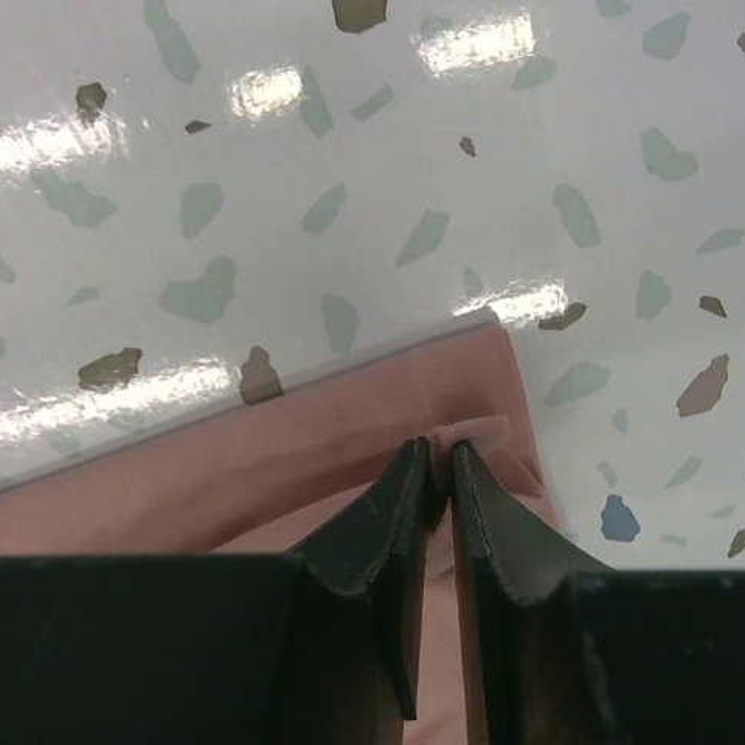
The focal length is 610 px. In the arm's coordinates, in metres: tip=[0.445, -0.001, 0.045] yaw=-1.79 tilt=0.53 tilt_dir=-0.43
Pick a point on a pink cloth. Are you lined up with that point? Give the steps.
Pink cloth: pixel (247, 480)
Spot straight below the gripper: (437, 453)
Error right in the image ≈ -0.051 m
Error up in the image ≈ -0.015 m
Image right, in the arm's axes = (cos(yaw), sin(yaw)) = (cos(-1.79), sin(-1.79)) = (-0.217, -0.976)
Image up, in the arm's axes = (-sin(yaw), cos(yaw)) = (0.976, -0.217)
Move = error right × image right + error up × image up = -0.051 × (-0.217, -0.976) + (-0.015) × (0.976, -0.217) = (-0.004, 0.053) m
Goal = tip + move = (0.445, -0.001) + (-0.004, 0.053) = (0.441, 0.052) m
Distance to move = √((-0.004)² + 0.053²) = 0.053 m
Lined up (within 0.02 m)? 0.053 ≥ 0.02, so no
